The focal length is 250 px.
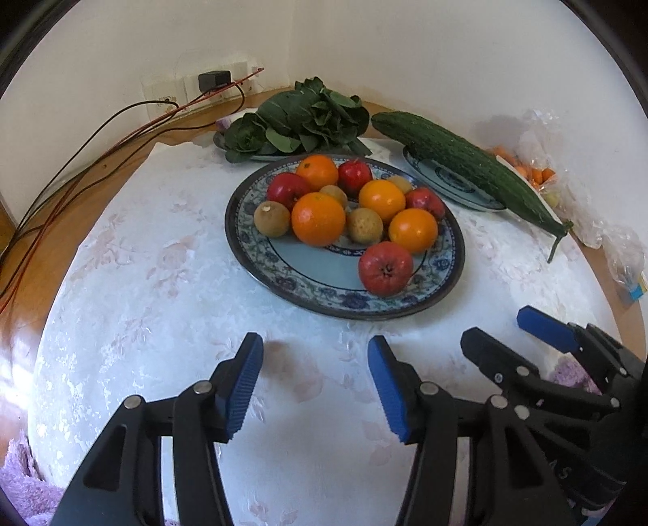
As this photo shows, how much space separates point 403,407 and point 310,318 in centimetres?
7.9

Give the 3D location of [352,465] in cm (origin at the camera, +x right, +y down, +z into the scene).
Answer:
(1.8, 9.0, 9.2)

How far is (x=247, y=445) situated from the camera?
0.095 m

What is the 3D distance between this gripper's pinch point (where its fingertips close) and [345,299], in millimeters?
29

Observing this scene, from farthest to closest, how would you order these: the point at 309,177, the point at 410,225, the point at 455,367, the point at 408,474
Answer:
1. the point at 309,177
2. the point at 410,225
3. the point at 455,367
4. the point at 408,474

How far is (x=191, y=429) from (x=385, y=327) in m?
0.114

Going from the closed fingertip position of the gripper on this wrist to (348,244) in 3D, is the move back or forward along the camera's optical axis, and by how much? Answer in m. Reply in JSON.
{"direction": "forward", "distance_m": 0.039}

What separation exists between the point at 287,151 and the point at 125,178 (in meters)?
0.223

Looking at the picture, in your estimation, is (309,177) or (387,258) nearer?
(387,258)

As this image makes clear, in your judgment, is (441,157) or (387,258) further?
(441,157)

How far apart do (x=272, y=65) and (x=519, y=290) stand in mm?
710

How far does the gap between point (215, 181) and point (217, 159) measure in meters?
0.052

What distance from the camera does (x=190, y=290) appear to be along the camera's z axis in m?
0.143

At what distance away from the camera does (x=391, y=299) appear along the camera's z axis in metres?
0.137

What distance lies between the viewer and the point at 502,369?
0.284 ft

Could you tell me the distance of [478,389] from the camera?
0.375 feet

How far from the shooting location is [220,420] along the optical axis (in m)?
0.064

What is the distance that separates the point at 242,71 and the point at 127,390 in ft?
1.924

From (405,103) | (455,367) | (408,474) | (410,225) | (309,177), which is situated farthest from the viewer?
(405,103)

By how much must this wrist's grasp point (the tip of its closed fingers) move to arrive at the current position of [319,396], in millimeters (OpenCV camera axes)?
(3, 25, -18)

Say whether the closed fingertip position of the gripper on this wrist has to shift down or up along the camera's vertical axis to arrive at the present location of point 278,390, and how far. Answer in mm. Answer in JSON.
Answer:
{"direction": "down", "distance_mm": 22}

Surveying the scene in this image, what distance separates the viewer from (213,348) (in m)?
0.123

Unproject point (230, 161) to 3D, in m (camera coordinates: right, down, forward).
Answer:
(-0.083, -0.113, 0.217)

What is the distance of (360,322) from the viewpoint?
13.9cm

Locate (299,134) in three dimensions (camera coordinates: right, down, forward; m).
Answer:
(-0.015, -0.148, 0.228)

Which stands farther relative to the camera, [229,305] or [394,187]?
[394,187]

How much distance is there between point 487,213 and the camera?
225 mm
